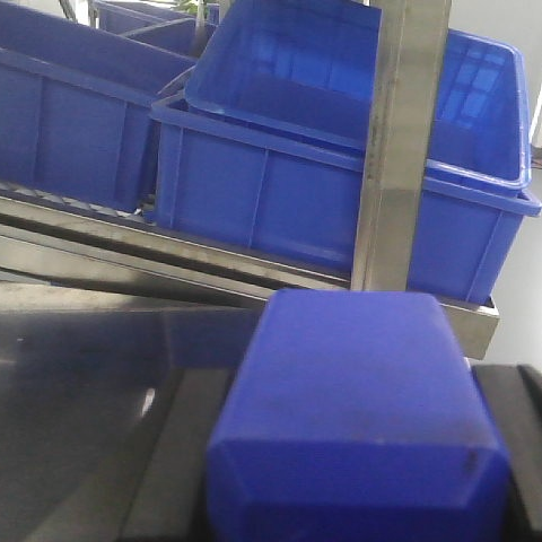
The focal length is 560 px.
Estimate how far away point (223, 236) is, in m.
0.682
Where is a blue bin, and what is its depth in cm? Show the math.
Location: (355, 434)
Edge pixels: (220, 416), (489, 416)
Apparent span = 489 - 220 = 269 px
Actual span ~ 3.8 cm
Distance = focal length * actual span / apparent span = 560 * 3.8 / 269 = 7.9 cm
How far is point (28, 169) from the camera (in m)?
0.704
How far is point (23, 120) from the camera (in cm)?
67.9
